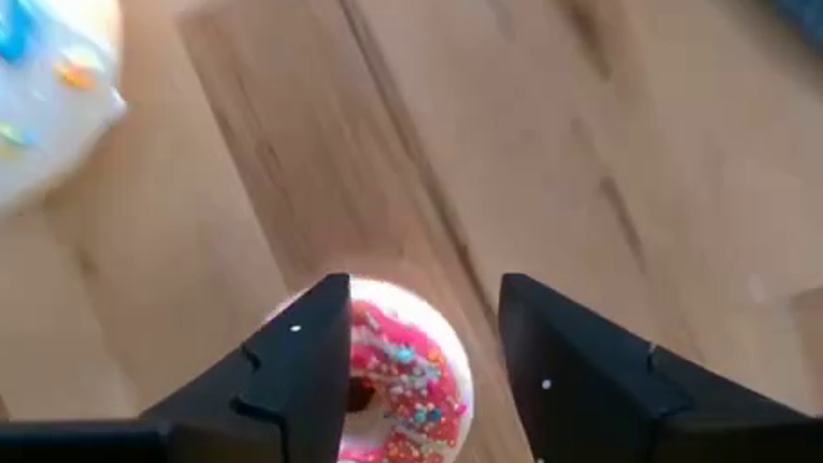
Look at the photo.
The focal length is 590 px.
Which way should you move, and how far in each direction, so you point directly at the pink donut in metres? Answer in JSON. Use signs: + is right and up.

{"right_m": -0.004, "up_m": -0.019}

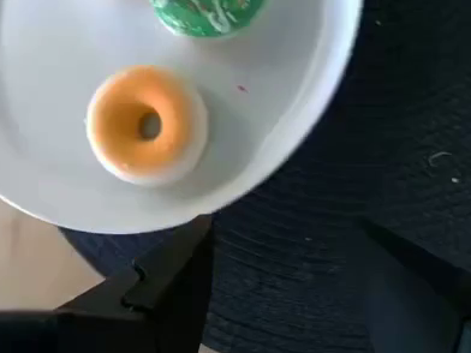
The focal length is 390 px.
Which way should you move, and how far in each direction, so you point directly at the white plate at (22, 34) in metres? Answer in JSON. Count right and up as positive.

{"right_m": -0.119, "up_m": 0.053}

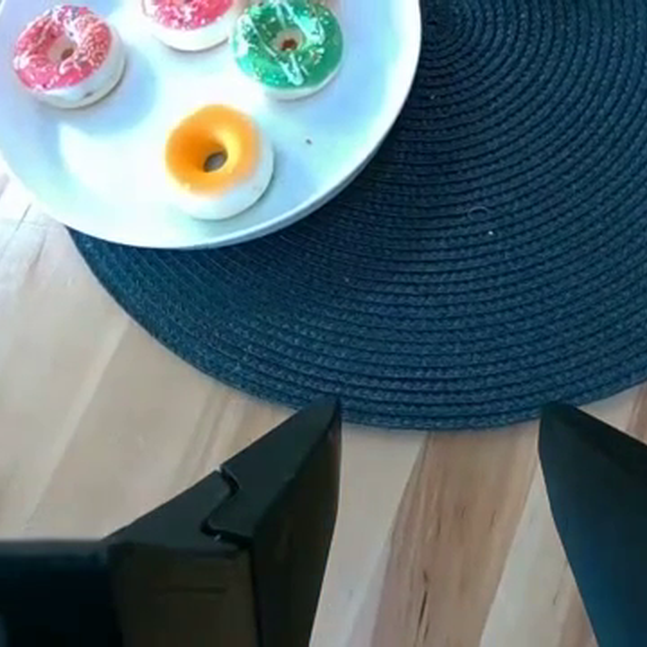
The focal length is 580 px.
Which way should you move, and how far in each direction, so you point directly at the yellow donut at (221, 189) in metres? Answer in JSON. Positive means right and up.

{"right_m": -0.083, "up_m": 0.028}

